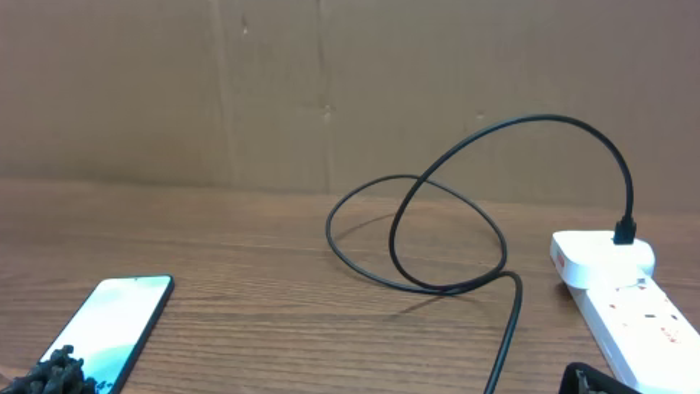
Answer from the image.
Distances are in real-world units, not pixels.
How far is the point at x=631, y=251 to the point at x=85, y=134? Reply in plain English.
Straight-line distance, the point at x=631, y=251 to the point at x=85, y=134: 74.3 centimetres.
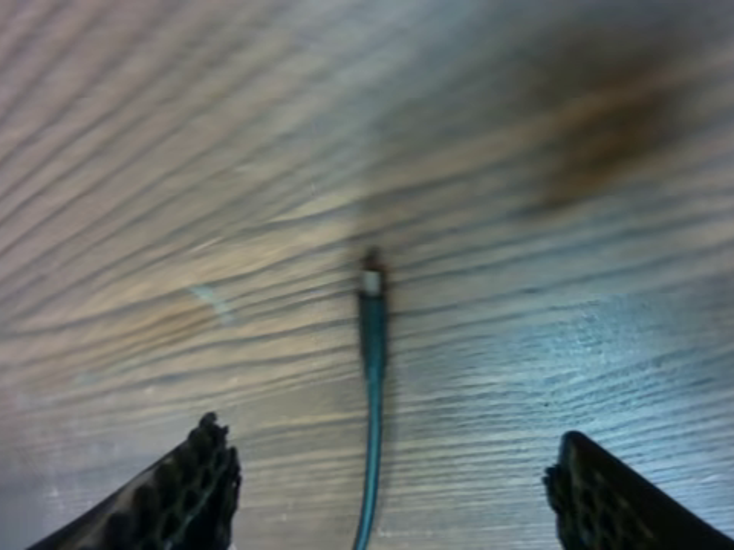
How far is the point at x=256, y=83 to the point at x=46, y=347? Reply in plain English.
Straight-line distance, the point at x=256, y=83 to the point at x=46, y=347: 14.8 centimetres.
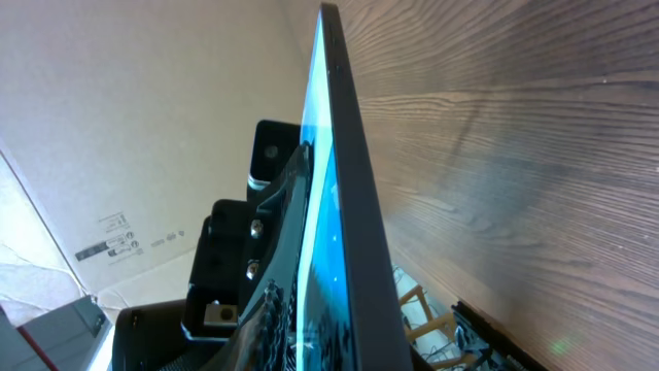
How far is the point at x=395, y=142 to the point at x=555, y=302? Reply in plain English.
Straight-line distance, the point at x=395, y=142 to the point at x=555, y=302: 30.1 centimetres.
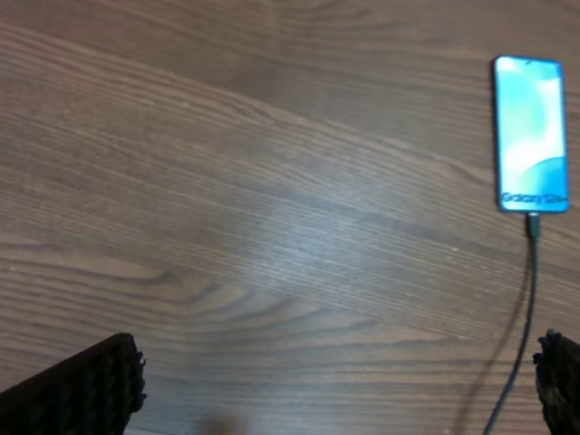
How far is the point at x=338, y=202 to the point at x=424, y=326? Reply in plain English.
Straight-line distance, the point at x=338, y=202 to the point at x=424, y=326: 13.7 centimetres.
